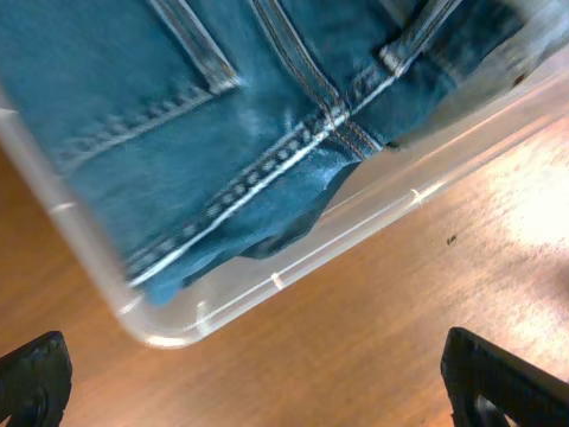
Q1. how far away is the spot at pixel column 276, row 166 from the camera in this shot
Round it.
A1. Approx. 18 cm

Q2. Along the optical axis, what's the offset from the spot at pixel column 153, row 195 to the spot at pixel column 560, row 317? Round it.
A2. Approx. 19 cm

Q3. Is the distance from the camera to the spot at pixel column 515, row 26 greater than the distance to the spot at pixel column 44, row 243? (Y/N)
A3. N

Q4. Work out how far the spot at pixel column 429, row 354 is from the camera's viewpoint. Round it.
A4. Approx. 35 cm

Q5. Checking: how far is the spot at pixel column 253, row 56 from my camera right now? Round it.
A5. Approx. 18 cm

